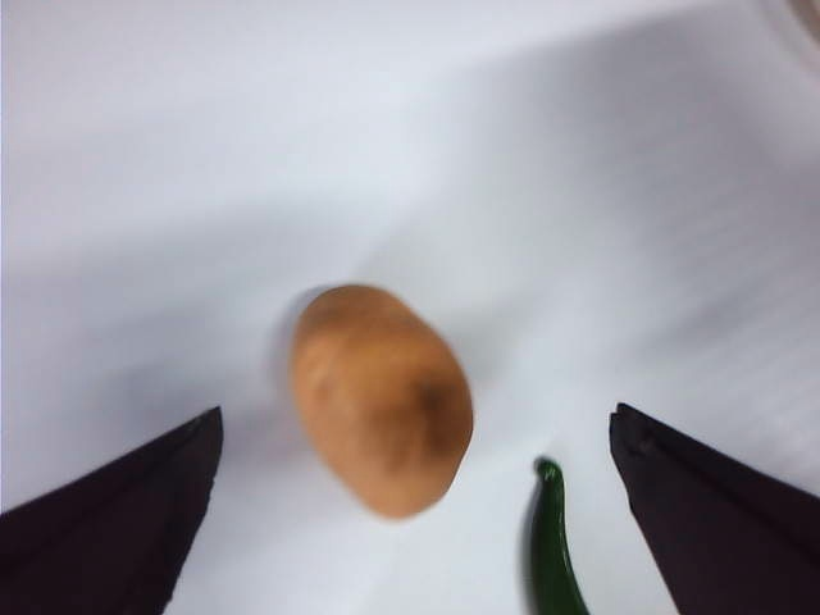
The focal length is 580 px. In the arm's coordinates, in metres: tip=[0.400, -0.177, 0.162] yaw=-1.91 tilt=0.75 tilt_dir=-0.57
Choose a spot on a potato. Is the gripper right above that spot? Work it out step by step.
Potato: at (382, 399)
Spot straight below the gripper: (376, 462)
Gap right in the image ≈ 0.000 m
Gap up in the image ≈ 0.021 m
Image right, in the arm's axes = (cos(yaw), sin(yaw)) = (cos(-1.91), sin(-1.91)) = (-0.333, -0.943)
Image up, in the arm's axes = (-sin(yaw), cos(yaw)) = (0.943, -0.333)
Move = gap right × image right + gap up × image up = 0.000 × (-0.333, -0.943) + 0.021 × (0.943, -0.333) = (0.020, -0.007) m
Goal = tip + move = (0.400, -0.177) + (0.020, -0.007) = (0.420, -0.184) m
Length of the move = √(0.020² + (-0.007)²) = 0.021 m
Lined up (within 0.02 m)? 0.021 ≥ 0.02, so no
